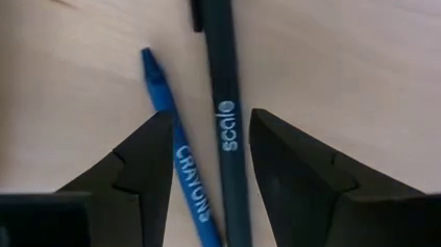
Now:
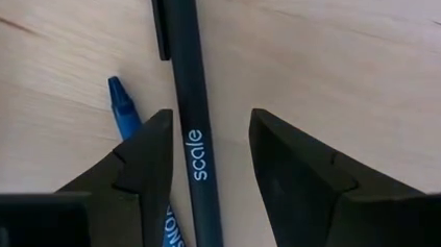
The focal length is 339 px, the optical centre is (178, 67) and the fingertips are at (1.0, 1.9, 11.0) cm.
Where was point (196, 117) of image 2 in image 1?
[225, 90]
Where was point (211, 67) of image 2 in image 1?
[242, 39]
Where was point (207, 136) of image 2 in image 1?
[238, 107]
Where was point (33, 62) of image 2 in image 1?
[69, 33]
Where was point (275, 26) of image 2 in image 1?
out of view
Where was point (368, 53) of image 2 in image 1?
[402, 26]
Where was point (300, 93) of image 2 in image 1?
[330, 65]
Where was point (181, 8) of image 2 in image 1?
out of view
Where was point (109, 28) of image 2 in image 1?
[144, 0]
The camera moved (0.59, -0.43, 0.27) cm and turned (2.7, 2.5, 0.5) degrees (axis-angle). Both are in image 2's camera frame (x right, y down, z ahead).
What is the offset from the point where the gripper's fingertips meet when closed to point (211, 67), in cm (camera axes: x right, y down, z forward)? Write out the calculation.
Match in image 1: (242, 39)
Lens distortion: small
Corrected for the turn = (242, 39) rotated by (-2.7, -2.5, -0.5) degrees = (226, 55)
Parallax in x = 226 - 211 = 15 px
Pixels from centre = 226 - 178 = 48 px
Depth = (focal length · move right - pixels from centre · move ahead) / parallax = (339 · 0.59 - 48 · 0.27) / 15 = (200.01 - 12.96) / 15 = 187.05 / 15 = 12.5 cm
Right of the camera = (x - centre x) · depth / focal length = (211 - 178) · 12.5 / 339 = 1.2 cm
Down from the camera = (y - centre y) · depth / focal length = (67 - 67) · 12.5 / 339 = 0.0 cm
From the fingertips = (right, down, depth) - fingertips = (1.2, 0.0, 12.5) - (1.0, 1.9, 11.0) = (0.2, -1.9, 1.5) cm
Is that point where the fingertips would close? no
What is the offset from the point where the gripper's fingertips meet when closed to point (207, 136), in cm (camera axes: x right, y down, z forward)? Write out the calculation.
Match in image 1: (238, 107)
Lens distortion: small
Corrected for the turn = (238, 107) rotated by (-2.7, -2.5, -0.5) degrees = (224, 123)
Parallax in x = 224 - 207 = 17 px
Pixels from centre = 224 - 178 = 46 px
Depth = (focal length · move right - pixels from centre · move ahead) / parallax = (339 · 0.59 - 46 · 0.27) / 17 = (200.01 - 12.42) / 17 = 187.59 / 17 = 11.0 cm
Right of the camera = (x - centre x) · depth / focal length = (207 - 178) · 11.0 / 339 = 0.9 cm
Down from the camera = (y - centre y) · depth / focal length = (136 - 67) · 11.0 / 339 = 2.2 cm
From the fingertips = (right, down, depth) - fingertips = (0.9, 2.2, 11.0) - (1.0, 1.9, 11.0) = (-0.1, 0.3, 0.0) cm
Is that point where the fingertips would close? yes
